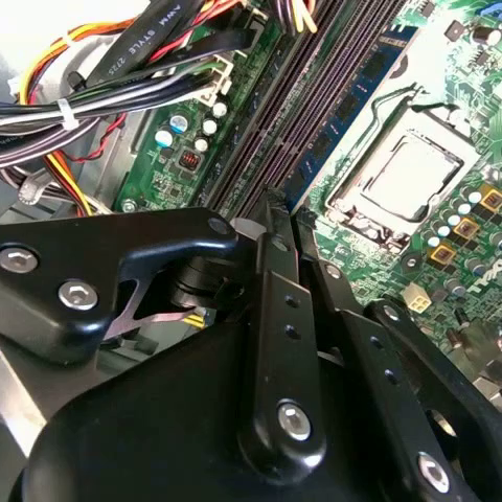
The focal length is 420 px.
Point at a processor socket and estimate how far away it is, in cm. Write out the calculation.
Location: (419, 157)
Edges: (361, 234), (446, 122)
Apparent size = sqrt((446 - 361)^2 + (234 - 122)^2) = 141 px
Real size: about 6.5 cm
Depth = focal length * real size / apparent size = 420 * 6.5 / 141 = 19.4 cm
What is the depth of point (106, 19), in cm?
17.9
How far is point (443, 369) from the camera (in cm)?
10.3
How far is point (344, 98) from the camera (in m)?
0.169
